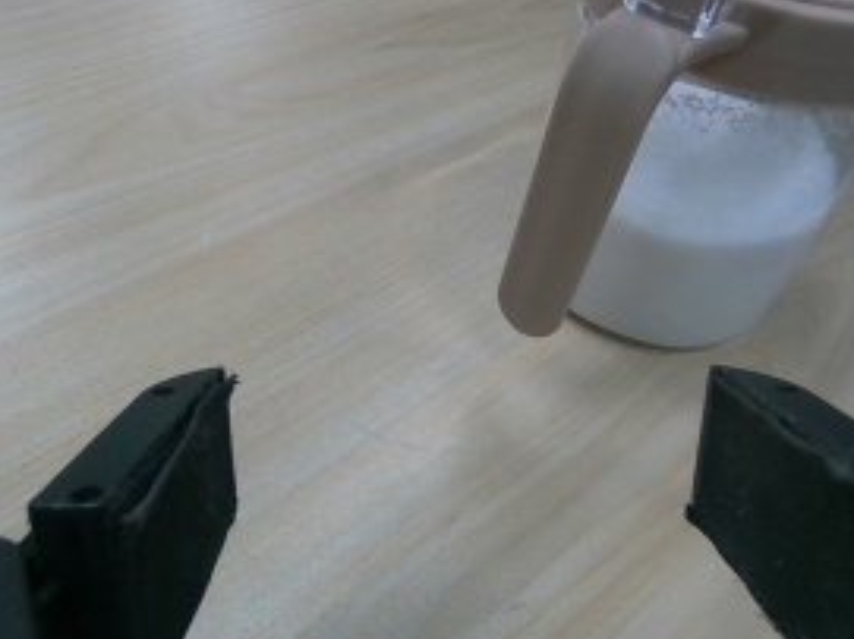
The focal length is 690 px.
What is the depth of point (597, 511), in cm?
16.1
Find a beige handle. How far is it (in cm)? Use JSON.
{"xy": [631, 55], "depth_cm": 12.0}
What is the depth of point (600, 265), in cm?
18.3
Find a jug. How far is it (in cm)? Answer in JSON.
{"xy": [738, 83], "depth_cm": 13.3}
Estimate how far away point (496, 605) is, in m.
0.14
